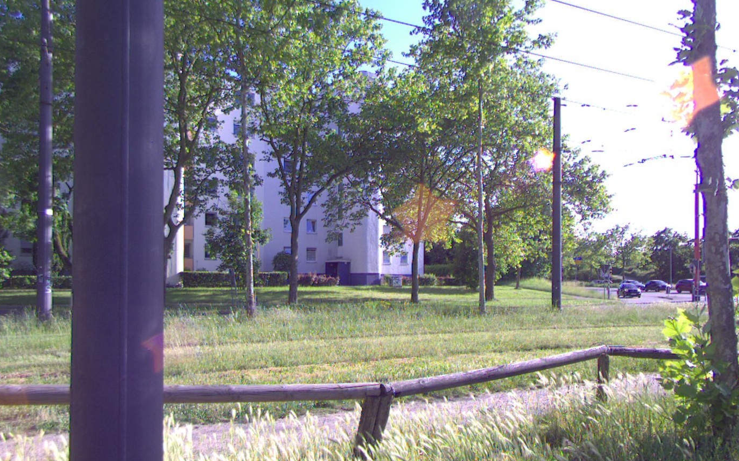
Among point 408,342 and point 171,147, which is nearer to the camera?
point 408,342

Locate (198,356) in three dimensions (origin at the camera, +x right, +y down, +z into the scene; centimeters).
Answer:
(-262, 187, 780)

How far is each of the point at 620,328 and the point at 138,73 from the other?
14.5 m

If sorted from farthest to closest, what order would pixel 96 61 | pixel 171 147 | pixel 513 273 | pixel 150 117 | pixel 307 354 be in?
pixel 513 273, pixel 171 147, pixel 307 354, pixel 150 117, pixel 96 61

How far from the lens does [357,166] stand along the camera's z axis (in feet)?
102

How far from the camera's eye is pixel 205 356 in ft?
25.7

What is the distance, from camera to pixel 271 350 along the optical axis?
8356mm

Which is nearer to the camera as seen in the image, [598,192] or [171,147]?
[171,147]

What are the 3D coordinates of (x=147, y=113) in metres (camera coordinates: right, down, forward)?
(-0.82, -0.42, 1.92)

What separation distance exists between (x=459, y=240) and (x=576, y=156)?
18575 millimetres

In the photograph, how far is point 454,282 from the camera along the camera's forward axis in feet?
173

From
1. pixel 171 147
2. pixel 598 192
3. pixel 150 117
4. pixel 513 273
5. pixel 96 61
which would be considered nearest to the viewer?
pixel 96 61

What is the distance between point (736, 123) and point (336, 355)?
6.02 meters

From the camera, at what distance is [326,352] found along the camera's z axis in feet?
28.6

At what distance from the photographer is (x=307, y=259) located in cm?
5234

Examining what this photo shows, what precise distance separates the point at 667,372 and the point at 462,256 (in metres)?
44.8

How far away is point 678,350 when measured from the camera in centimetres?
456

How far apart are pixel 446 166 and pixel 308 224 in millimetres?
22052

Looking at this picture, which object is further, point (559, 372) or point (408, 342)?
point (408, 342)

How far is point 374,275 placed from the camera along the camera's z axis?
52.4 meters

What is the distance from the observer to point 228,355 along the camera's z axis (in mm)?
8202

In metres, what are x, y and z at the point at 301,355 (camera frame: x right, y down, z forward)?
(-1.11, 1.96, 8.36)

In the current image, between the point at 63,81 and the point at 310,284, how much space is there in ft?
129
